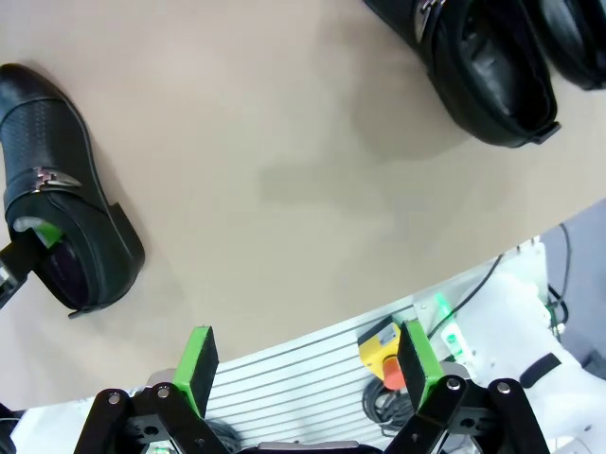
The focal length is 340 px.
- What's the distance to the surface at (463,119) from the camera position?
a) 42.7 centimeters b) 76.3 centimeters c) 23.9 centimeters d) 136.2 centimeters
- c
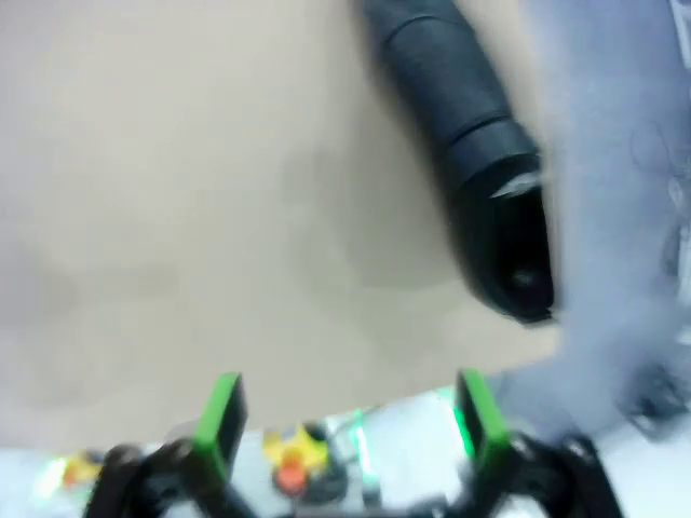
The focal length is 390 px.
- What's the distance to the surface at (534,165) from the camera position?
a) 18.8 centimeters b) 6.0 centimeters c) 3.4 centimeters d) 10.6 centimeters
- a
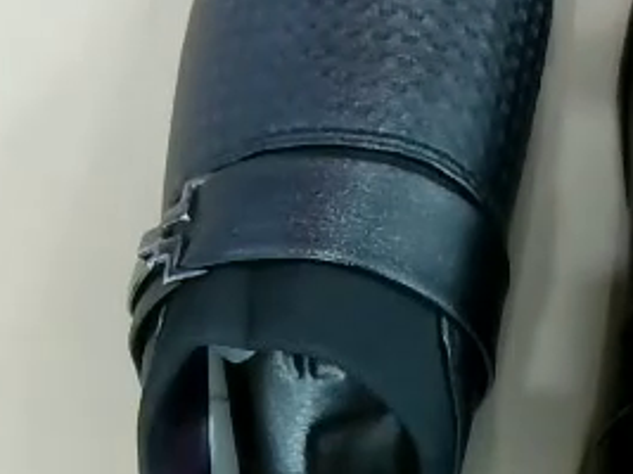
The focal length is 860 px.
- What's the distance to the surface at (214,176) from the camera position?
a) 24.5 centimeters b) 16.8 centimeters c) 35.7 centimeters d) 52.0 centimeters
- b
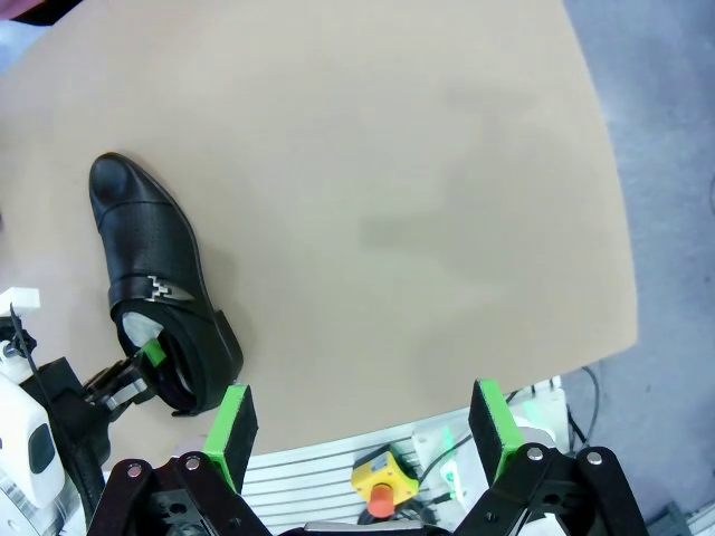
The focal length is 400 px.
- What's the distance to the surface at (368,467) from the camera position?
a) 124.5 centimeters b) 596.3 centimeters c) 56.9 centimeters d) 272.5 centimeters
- c
